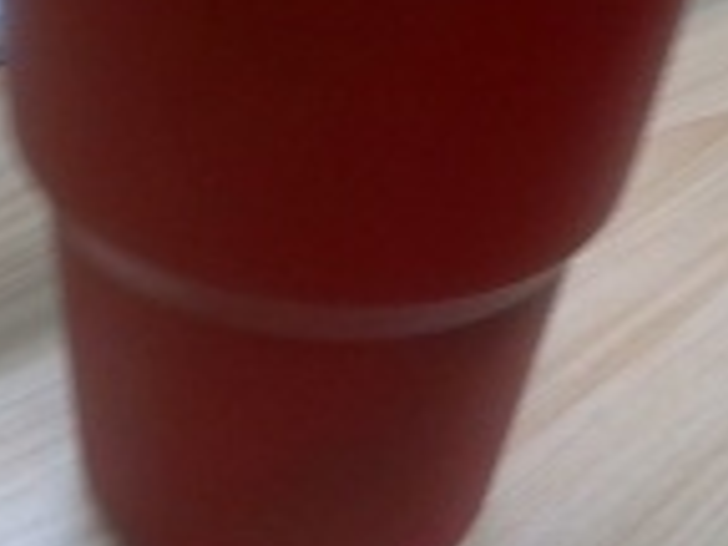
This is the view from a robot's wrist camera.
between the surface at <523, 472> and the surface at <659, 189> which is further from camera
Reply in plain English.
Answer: The surface at <659, 189> is the farther one.
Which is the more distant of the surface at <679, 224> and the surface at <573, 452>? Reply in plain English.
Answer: The surface at <679, 224> is further.
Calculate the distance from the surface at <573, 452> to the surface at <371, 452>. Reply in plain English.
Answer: approx 2.8 in
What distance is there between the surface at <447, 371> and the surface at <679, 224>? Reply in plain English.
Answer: 5.7 in
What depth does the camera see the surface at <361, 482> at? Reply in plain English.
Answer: 6.0 in or so.
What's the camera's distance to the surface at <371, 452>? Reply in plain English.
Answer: The camera is 5.8 in from the surface at <371, 452>.
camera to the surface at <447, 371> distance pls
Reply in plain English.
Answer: The camera is 5.6 in from the surface at <447, 371>.
